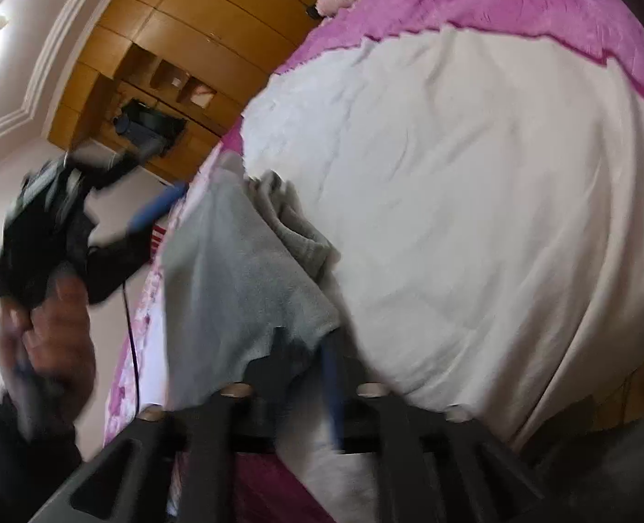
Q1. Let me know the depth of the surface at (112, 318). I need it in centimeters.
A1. 163.7

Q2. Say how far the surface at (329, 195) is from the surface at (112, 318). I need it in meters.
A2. 2.156

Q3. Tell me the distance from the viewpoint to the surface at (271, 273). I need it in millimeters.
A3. 145

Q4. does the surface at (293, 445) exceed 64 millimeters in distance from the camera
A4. Yep

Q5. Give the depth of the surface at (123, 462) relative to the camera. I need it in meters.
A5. 0.044

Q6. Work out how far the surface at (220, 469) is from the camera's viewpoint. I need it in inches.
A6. 1.8

